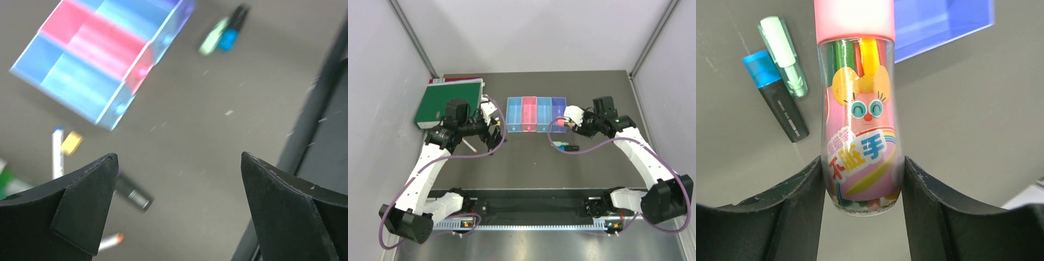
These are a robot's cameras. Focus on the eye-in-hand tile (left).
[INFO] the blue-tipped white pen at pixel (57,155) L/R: Left.
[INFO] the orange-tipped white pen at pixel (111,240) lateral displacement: 107 millimeters to the left.
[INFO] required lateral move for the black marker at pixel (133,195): Left.
